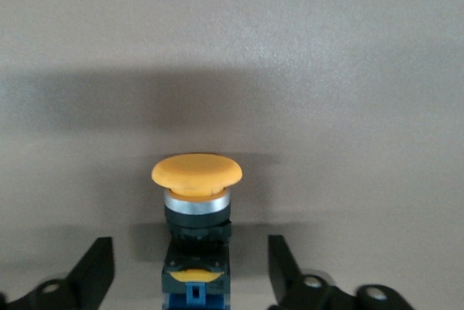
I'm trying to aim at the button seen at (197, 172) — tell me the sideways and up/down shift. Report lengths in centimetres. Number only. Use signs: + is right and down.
+0.5, -4.7

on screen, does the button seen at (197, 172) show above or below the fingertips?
above

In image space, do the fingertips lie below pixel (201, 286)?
no

